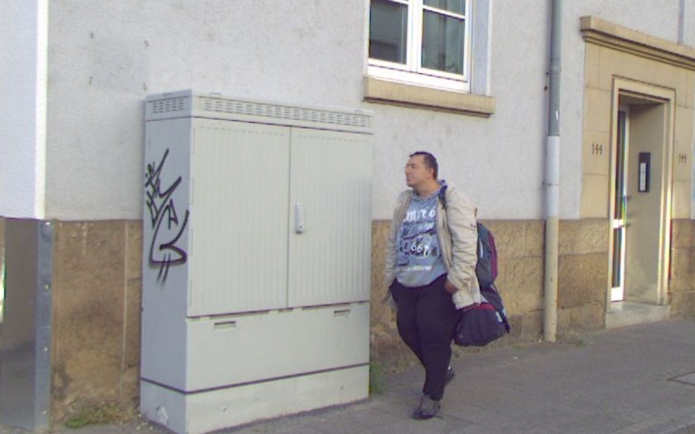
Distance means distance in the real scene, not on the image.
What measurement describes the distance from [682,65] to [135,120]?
22.5ft

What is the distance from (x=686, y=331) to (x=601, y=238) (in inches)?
49.0

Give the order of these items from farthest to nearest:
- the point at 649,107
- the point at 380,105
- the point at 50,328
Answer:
the point at 649,107, the point at 380,105, the point at 50,328

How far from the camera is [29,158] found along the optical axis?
475 centimetres

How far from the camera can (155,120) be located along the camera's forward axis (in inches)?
197

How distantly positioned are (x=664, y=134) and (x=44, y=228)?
7.21 meters

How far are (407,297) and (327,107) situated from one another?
1.25m

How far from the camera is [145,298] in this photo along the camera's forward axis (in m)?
5.08

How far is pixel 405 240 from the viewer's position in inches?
213

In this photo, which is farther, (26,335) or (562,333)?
(562,333)

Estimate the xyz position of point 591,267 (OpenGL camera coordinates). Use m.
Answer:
(2.40, -0.47, -8.47)

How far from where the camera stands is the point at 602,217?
8.57 meters

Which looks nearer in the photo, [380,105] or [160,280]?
[160,280]

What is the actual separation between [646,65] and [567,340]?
10.5ft

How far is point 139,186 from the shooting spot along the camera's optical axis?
5123 millimetres

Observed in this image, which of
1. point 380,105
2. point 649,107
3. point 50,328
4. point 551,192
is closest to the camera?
point 50,328

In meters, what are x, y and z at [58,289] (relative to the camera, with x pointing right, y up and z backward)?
(-1.58, -0.38, -4.78)

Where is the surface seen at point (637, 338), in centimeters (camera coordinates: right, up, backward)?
(272, -110, -809)

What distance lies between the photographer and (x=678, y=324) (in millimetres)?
9015

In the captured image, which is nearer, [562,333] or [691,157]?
[562,333]

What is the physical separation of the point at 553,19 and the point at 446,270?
356 cm

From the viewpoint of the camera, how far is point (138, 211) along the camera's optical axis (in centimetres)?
512

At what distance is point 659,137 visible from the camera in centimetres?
965
